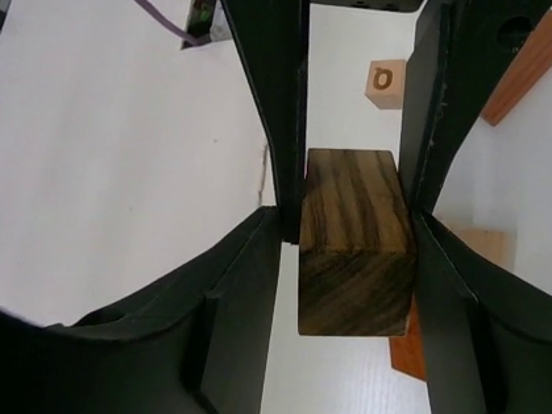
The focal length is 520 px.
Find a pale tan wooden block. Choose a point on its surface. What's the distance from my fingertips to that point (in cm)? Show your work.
Where the fingertips would meet: pixel (339, 229), depth ≈ 14.9 cm
Pale tan wooden block: pixel (385, 82), depth ≈ 39.9 cm
Ahead = object depth - fingertip depth = 39.9 - 14.9 = 25.0 cm
Right of the fingertips ≈ 3.0 cm
Down from the fingertips ≈ -7.7 cm
Distance = sqrt(ahead^2 + right^2 + down^2) = sqrt(25.0^2 + 3.0^2 + (-7.7)^2) = 26.3 cm
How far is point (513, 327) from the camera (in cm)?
7.1
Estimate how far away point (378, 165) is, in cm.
17.0
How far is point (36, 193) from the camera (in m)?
0.590
